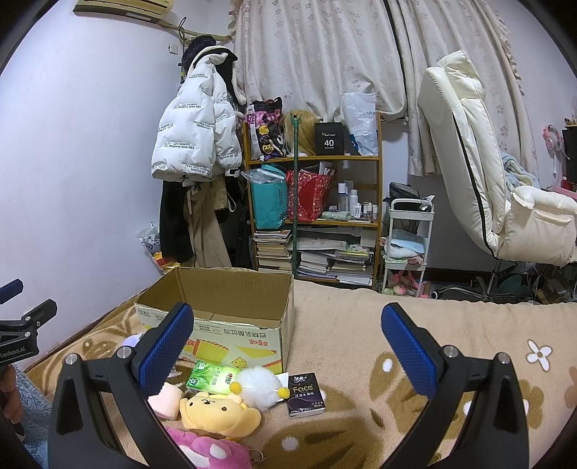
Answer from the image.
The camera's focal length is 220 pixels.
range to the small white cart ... 91.3 cm
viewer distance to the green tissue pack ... 26.7 cm
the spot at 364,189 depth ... 121.7 cm
